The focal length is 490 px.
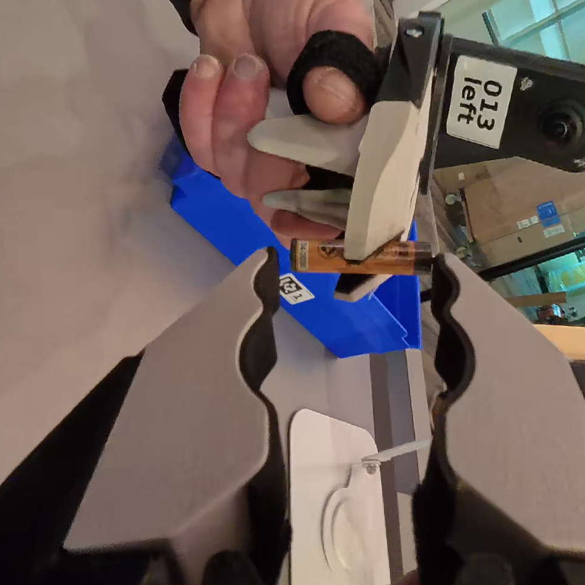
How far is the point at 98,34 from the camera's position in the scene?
439mm

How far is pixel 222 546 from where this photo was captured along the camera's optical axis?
68 mm

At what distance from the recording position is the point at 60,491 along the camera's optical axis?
72 mm

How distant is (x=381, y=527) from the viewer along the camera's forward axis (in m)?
0.529

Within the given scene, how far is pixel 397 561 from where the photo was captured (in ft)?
1.766

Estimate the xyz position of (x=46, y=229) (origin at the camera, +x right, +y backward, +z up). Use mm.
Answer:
(-152, -340, 39)

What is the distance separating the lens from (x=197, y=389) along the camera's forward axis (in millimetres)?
88

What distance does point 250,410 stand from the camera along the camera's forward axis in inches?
3.22

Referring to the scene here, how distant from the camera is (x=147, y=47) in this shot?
0.484 m

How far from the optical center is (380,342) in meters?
0.529
